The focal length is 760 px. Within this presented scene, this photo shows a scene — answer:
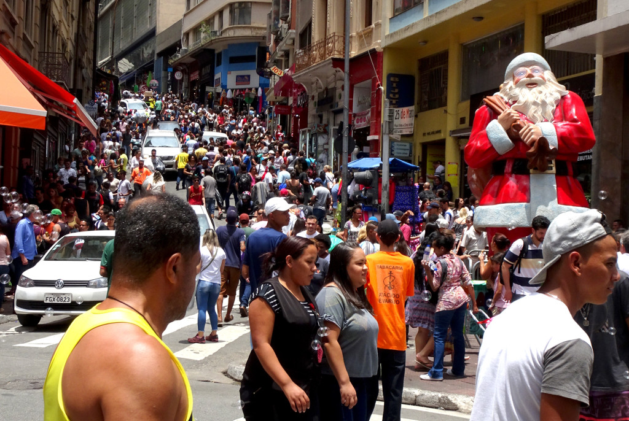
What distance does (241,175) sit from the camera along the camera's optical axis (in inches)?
957

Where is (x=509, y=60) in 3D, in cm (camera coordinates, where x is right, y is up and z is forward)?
(519, 400, 2023)

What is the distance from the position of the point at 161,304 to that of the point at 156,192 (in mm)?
414

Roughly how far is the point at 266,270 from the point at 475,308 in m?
5.19

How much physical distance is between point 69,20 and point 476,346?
30.9 metres

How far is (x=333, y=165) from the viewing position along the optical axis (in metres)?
33.1

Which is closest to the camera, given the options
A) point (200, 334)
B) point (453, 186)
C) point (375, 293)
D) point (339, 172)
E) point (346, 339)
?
point (346, 339)

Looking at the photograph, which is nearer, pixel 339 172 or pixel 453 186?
pixel 453 186

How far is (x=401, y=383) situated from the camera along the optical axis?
5.95 meters

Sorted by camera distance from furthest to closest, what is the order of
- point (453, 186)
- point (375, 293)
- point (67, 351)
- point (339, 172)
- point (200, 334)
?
point (339, 172)
point (453, 186)
point (200, 334)
point (375, 293)
point (67, 351)

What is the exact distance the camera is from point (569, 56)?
1756cm

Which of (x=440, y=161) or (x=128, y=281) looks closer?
(x=128, y=281)

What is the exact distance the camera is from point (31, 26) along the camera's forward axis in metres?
23.6

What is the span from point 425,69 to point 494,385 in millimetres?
23336

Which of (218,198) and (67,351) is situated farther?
(218,198)

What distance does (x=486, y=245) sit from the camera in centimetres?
1316

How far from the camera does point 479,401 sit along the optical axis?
2.86m

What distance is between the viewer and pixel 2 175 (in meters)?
21.0

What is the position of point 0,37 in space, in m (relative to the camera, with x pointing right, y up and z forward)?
(-7.59, 4.20, 18.39)

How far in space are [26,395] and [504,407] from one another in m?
6.17

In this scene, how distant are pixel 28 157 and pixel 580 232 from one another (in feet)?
78.2

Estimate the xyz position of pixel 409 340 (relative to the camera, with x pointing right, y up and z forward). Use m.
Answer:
(1.45, -1.99, 11.62)

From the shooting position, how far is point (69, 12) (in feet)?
120
